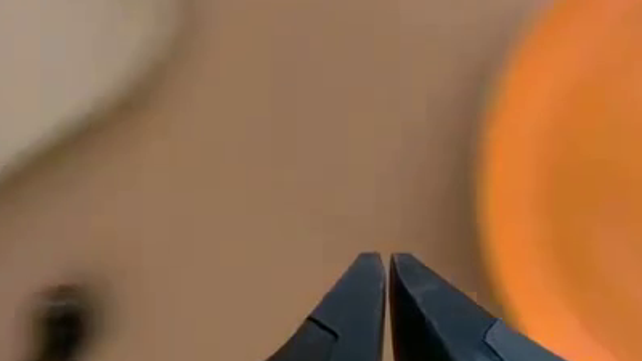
**Tell me the distance from the camera to the spot at (498, 106).**
around 236 mm

**Tell me the distance from the camera to the spot at (182, 158).**
around 287 mm

**Tell me the distance from the camera to the spot at (461, 348).**
around 66 mm

**Tell me the distance from the camera to the spot at (591, 337).**
around 240 mm

